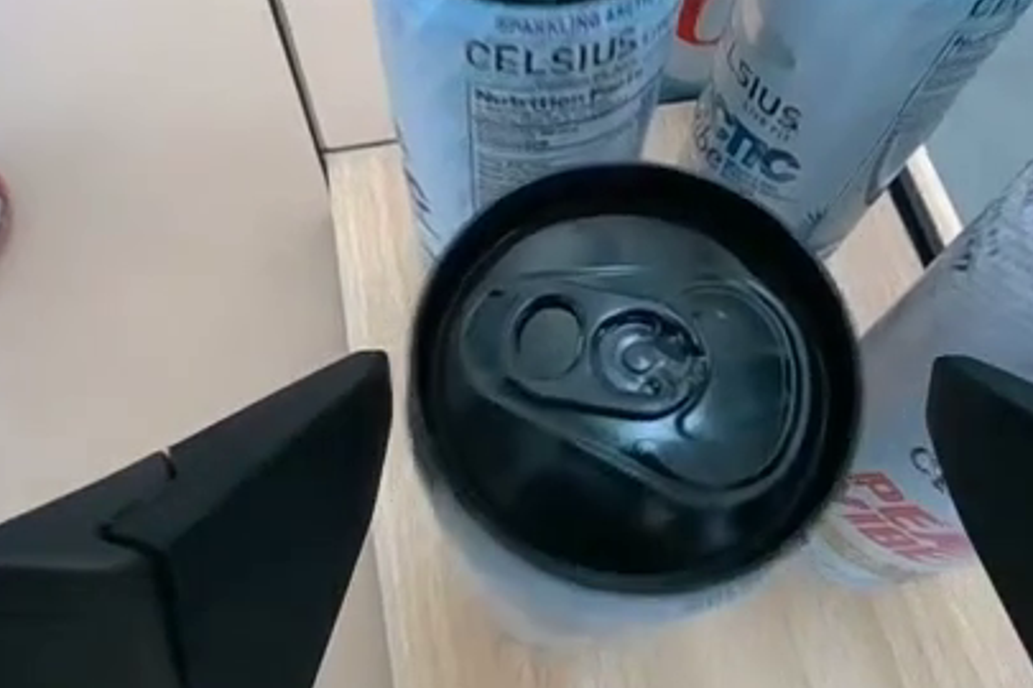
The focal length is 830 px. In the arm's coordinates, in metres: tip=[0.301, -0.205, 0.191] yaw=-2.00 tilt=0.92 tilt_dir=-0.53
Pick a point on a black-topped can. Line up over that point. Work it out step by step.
Black-topped can: pixel (633, 398)
Going straight down, the gripper lands at: (664, 389)
Gap right in the image ≈ -0.006 m
Gap up in the image ≈ -0.006 m
Image right, in the arm's axes = (cos(yaw), sin(yaw)) = (cos(-2.00), sin(-2.00)) = (-0.416, -0.909)
Image up, in the arm's axes = (-sin(yaw), cos(yaw)) = (0.909, -0.416)
Move = gap right × image right + gap up × image up = -0.006 × (-0.416, -0.909) + (-0.006) × (0.909, -0.416) = (-0.003, 0.008) m
Goal = tip + move = (0.301, -0.205) + (-0.003, 0.008) = (0.298, -0.197) m
Length of the move = √((-0.003)² + 0.008²) = 0.009 m
Lined up before moving (within 0.02 m)? 0.009 < 0.02, so yes
